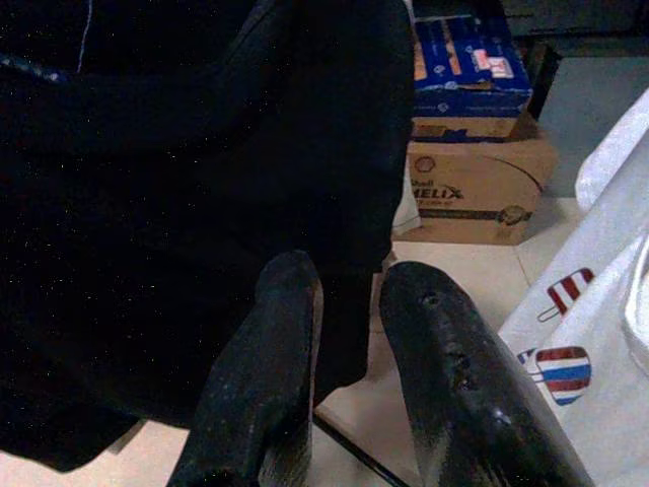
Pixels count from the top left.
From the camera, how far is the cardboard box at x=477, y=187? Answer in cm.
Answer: 90.0
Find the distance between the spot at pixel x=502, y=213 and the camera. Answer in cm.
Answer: 93.4
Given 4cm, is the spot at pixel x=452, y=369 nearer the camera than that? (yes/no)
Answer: no
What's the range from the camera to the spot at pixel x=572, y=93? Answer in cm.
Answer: 90.7
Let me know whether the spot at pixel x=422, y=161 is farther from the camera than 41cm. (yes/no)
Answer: yes
